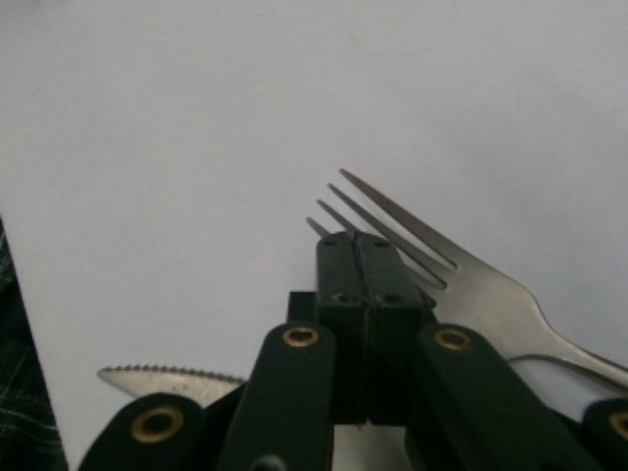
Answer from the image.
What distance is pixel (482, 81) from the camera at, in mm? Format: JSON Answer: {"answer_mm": 143}
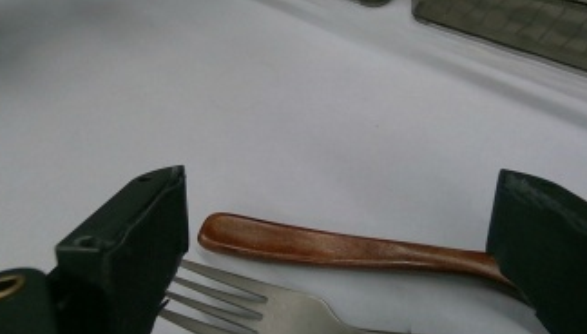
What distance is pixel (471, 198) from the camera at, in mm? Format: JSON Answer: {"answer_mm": 147}
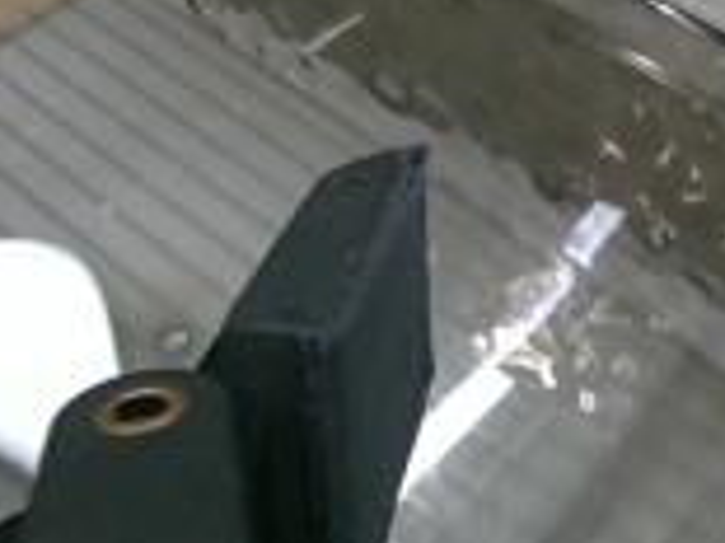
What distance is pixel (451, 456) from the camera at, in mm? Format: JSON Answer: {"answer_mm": 223}
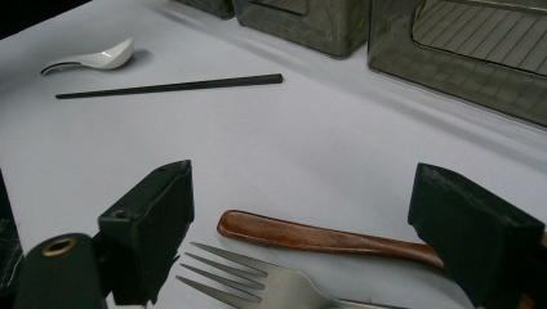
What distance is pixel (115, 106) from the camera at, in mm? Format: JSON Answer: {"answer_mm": 263}
